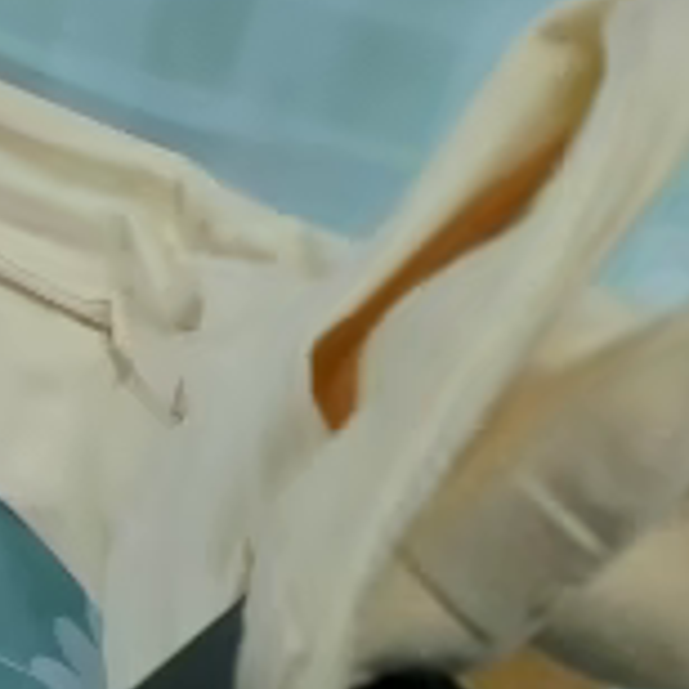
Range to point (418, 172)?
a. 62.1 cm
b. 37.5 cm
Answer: b
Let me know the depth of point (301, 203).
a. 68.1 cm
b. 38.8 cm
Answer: b
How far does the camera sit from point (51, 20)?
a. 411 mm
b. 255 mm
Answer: a
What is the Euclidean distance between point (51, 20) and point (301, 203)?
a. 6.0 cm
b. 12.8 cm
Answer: b
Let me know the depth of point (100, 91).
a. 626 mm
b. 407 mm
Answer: b
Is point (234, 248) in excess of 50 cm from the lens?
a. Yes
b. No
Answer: b
